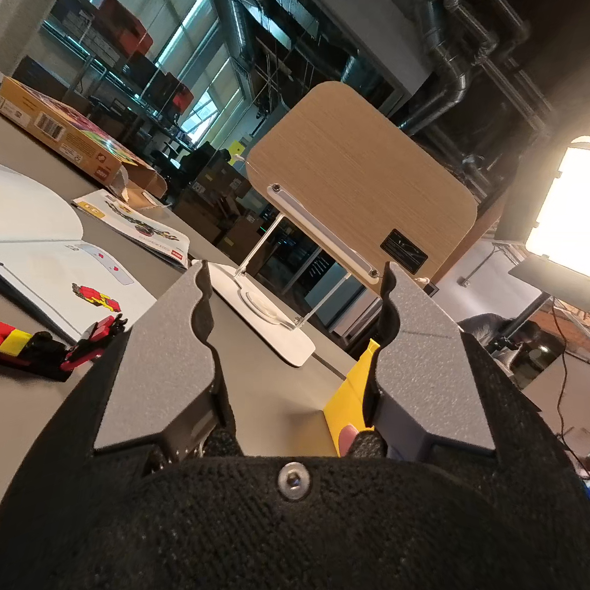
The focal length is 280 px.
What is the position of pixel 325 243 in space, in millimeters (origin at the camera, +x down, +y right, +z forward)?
(-78, 46, 420)

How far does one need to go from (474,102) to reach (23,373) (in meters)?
3.98

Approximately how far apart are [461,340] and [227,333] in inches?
10.83

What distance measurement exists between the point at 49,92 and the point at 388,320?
4110mm

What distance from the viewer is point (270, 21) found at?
362.9cm

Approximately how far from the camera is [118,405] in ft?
0.23

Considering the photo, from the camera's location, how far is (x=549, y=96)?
2339 millimetres

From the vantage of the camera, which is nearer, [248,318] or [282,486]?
[282,486]

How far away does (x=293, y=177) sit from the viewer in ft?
1.41

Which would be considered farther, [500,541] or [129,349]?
[129,349]

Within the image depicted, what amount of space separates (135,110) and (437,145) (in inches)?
166.01

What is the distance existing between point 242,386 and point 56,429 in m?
0.21

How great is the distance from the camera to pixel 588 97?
85.15 inches

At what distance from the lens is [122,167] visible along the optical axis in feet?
1.28

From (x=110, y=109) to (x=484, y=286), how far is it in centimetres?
611.6

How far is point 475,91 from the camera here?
2.77 metres

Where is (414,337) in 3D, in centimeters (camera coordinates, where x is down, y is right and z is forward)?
(1.3, 3.6, 8.6)

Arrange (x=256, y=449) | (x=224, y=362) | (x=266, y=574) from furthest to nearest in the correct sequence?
(x=224, y=362) → (x=256, y=449) → (x=266, y=574)

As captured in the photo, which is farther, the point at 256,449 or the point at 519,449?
the point at 256,449

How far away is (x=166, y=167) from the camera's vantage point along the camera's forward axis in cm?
397.7

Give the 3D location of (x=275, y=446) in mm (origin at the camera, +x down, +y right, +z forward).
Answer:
(122, -15, 233)

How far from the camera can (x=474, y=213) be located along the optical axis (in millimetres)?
452

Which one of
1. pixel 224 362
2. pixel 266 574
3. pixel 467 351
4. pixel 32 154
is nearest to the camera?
pixel 266 574
